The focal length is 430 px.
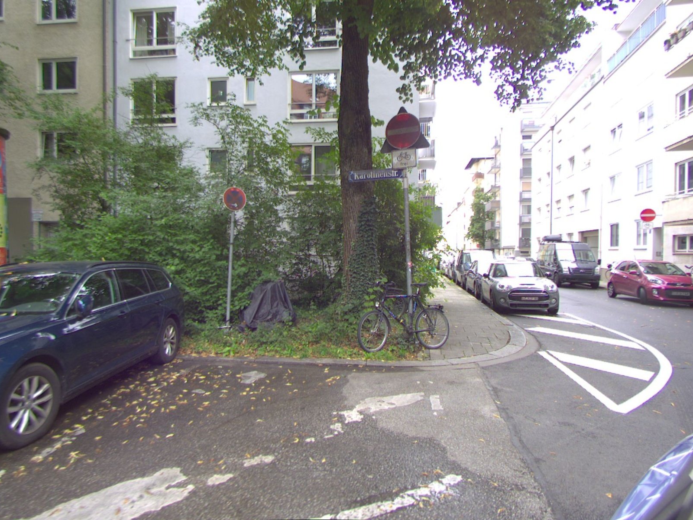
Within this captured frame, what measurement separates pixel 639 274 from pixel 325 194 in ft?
39.6

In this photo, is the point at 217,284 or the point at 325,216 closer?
the point at 217,284

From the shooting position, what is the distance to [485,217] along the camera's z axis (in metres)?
79.0

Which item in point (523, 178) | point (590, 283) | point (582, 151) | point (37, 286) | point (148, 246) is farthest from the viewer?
point (523, 178)

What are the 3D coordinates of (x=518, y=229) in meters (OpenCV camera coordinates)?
(20.89, -3.55, 54.10)

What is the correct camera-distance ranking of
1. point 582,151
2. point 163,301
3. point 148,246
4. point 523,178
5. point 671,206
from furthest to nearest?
point 523,178 > point 582,151 > point 671,206 > point 148,246 > point 163,301

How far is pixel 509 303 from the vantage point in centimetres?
1205

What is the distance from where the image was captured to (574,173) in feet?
111

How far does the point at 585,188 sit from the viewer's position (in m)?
31.6

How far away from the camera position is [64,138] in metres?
8.09

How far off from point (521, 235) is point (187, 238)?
171 feet

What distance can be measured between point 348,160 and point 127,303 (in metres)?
4.39

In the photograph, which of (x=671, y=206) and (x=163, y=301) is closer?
(x=163, y=301)

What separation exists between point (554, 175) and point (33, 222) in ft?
127

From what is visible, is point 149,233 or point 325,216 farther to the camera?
point 325,216

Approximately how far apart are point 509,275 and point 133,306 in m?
10.5

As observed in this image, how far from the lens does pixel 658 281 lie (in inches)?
581

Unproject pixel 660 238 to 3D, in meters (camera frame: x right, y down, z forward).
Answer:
(15.01, -1.02, 21.69)

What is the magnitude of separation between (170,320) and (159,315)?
1.50 feet

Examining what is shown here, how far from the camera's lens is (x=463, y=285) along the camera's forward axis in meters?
21.0

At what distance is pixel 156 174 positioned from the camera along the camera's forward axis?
1015 cm

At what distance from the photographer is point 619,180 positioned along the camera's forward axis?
26.1 m

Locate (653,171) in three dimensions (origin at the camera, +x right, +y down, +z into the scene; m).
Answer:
(15.21, -4.24, 22.41)
